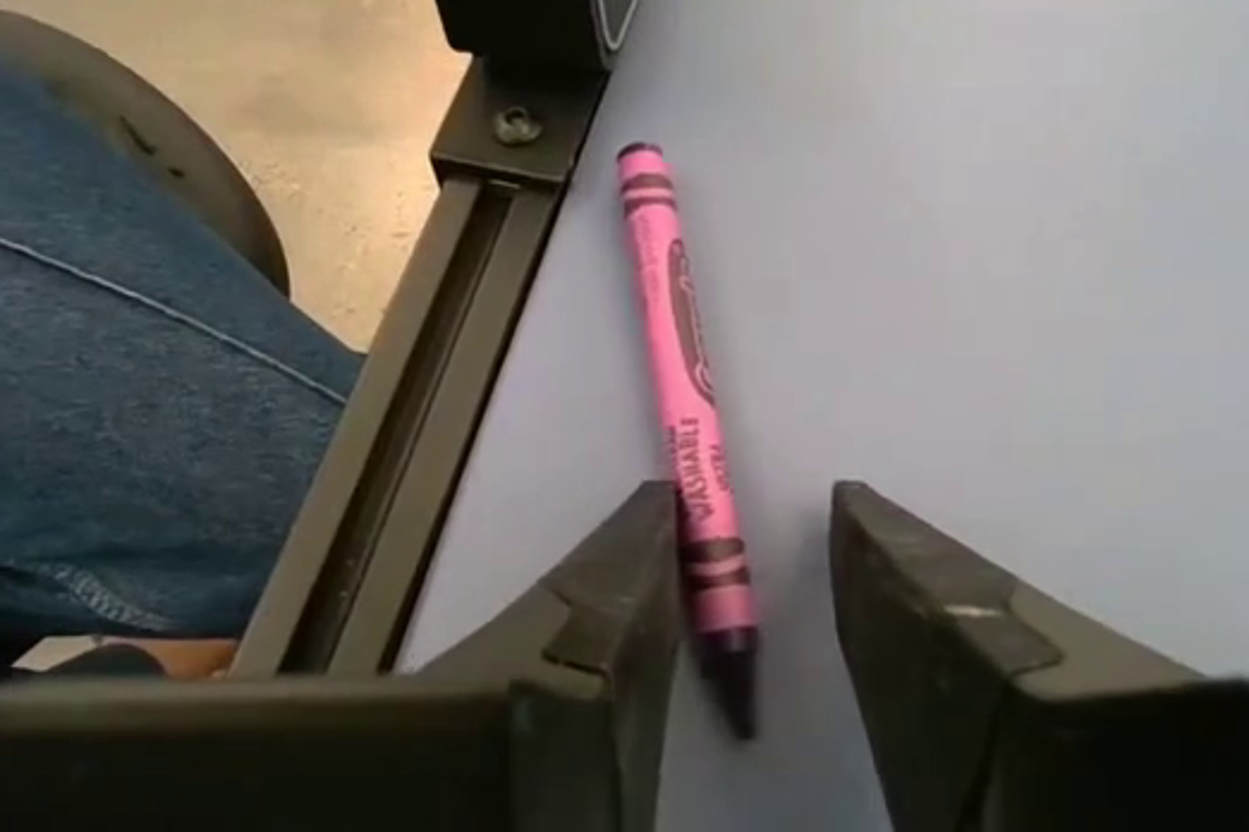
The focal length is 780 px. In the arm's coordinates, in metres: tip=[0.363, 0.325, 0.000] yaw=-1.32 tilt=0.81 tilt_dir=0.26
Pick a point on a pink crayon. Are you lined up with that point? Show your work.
Pink crayon: at (680, 352)
Going straight down, the gripper lands at: (754, 535)
Gap right in the image ≈ -0.010 m
Gap up in the image ≈ 0.025 m
Image right, in the arm's axes = (cos(yaw), sin(yaw)) = (cos(-1.32), sin(-1.32)) = (0.248, -0.969)
Image up, in the arm's axes = (-sin(yaw), cos(yaw)) = (0.969, 0.248)
Move = gap right × image right + gap up × image up = -0.010 × (0.248, -0.969) + 0.025 × (0.969, 0.248) = (0.022, 0.016) m
Goal = tip + move = (0.363, 0.325) + (0.022, 0.016) = (0.385, 0.341) m
Distance to move = √(0.022² + 0.016²) = 0.027 m
Lined up (within 0.02 m)? 0.027 ≥ 0.02, so no
